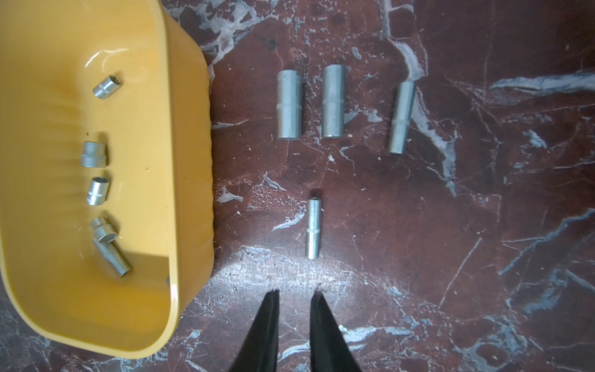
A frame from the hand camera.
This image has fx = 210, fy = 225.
1. If the short socket @ (104, 233) tows the thin socket @ (333, 75) behind it, which way is the pair heading in the image, right or left?
left
2. If the arm must stay on the far side of the thin socket @ (333, 75) from the short socket @ (104, 233), which side of the thin socket @ (333, 75) should it be on, left or right?
right
3. Were the photo printed and hung upside down on a wall, which of the thin socket @ (333, 75) or the slim silver steel socket @ (315, 203) would be seen nearer the floor?
the thin socket
